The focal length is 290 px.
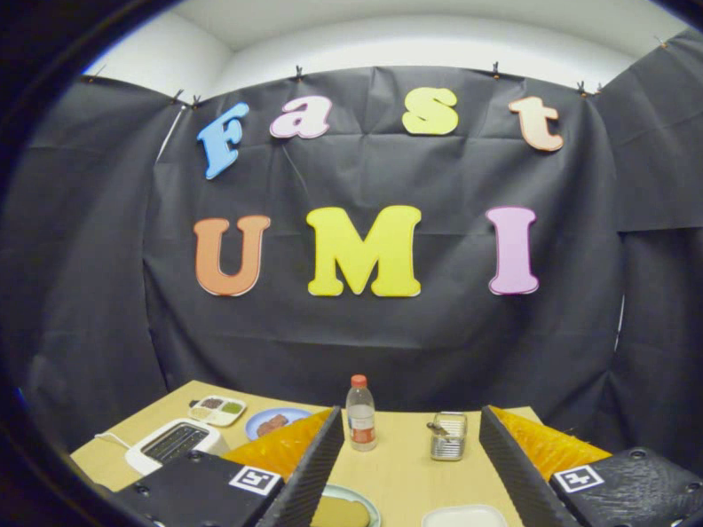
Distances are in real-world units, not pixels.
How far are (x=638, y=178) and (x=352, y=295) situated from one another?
3.509 feet

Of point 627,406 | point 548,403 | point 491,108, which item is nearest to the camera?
point 627,406

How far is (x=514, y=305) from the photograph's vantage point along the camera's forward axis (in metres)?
0.771

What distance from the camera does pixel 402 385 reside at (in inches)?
32.88

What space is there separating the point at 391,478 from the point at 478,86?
1415 mm

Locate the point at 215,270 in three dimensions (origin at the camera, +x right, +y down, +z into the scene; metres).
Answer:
(-0.514, 0.017, 0.978)

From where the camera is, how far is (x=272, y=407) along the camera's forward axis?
0.755 metres

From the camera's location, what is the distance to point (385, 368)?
850mm

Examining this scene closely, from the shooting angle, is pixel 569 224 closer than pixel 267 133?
Yes

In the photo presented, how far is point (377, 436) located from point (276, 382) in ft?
1.524

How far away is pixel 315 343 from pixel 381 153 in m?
0.748

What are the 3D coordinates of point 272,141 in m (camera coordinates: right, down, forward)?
(-0.325, -0.523, 0.959)

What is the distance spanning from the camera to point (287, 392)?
914 millimetres

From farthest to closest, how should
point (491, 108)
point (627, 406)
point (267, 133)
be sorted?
point (267, 133) → point (491, 108) → point (627, 406)

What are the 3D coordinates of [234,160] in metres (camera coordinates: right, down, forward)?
(-0.480, -0.462, 0.985)

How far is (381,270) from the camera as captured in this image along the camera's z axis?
0.877 metres

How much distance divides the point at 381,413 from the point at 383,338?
271 millimetres

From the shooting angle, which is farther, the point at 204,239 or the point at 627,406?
the point at 204,239

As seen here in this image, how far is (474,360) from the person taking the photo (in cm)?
79.5

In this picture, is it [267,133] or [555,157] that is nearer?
[555,157]

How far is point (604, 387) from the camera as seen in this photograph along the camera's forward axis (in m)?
0.598

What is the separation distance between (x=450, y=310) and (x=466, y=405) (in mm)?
392

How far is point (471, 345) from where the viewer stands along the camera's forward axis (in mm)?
798
